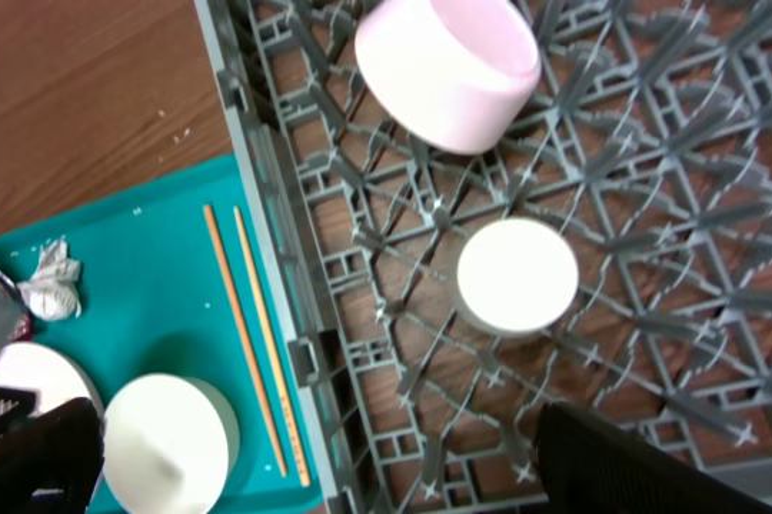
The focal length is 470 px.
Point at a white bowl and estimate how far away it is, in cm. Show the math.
Location: (445, 50)
Endpoints: (363, 77), (538, 77)
Span in pixels = 538 - 363 = 175 px
Real span ≈ 9.8 cm
Distance = focal length * real span / span in pixels = 470 * 9.8 / 175 = 26.3 cm
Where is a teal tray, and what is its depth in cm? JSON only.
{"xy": [153, 327], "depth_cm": 43.3}
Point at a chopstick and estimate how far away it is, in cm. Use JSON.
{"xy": [206, 207], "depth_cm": 42.0}
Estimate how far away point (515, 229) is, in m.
0.23
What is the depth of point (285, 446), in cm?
38.7
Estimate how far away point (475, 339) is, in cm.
34.3
